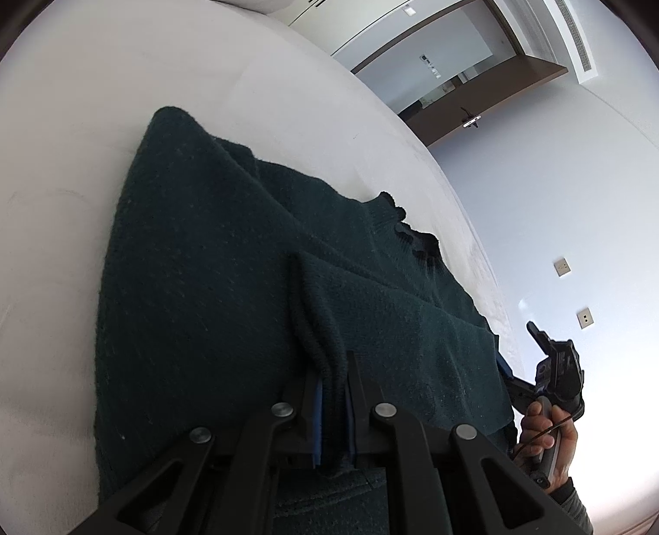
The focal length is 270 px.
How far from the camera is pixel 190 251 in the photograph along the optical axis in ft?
0.268

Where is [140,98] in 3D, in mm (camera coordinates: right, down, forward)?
(-117, -110, 109)

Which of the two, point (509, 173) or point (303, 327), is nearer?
point (303, 327)

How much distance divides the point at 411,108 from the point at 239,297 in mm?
3730

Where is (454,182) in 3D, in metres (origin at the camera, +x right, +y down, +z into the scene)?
(0.946, -0.666, 1.787)

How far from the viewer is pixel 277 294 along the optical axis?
10.3cm

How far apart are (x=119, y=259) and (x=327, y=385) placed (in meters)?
0.085

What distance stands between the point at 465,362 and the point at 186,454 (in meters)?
0.258

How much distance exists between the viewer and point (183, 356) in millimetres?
69

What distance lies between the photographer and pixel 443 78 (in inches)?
103.45

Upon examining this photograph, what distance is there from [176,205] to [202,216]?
11mm

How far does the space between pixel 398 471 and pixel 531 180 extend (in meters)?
1.989

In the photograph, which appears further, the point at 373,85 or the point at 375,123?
the point at 373,85

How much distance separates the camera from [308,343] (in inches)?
3.83

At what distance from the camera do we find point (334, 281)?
0.121 metres

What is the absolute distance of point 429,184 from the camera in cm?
63.5

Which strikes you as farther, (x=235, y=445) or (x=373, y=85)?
(x=373, y=85)

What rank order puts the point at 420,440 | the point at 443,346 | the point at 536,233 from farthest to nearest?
the point at 536,233 → the point at 443,346 → the point at 420,440

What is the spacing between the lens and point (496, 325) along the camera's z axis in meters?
0.486

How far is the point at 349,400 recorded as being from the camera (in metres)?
0.082

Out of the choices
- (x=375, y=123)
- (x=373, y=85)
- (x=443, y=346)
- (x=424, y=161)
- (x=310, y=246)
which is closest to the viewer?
(x=310, y=246)

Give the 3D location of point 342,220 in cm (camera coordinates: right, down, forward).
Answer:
(1.0, -3.6, 20.2)
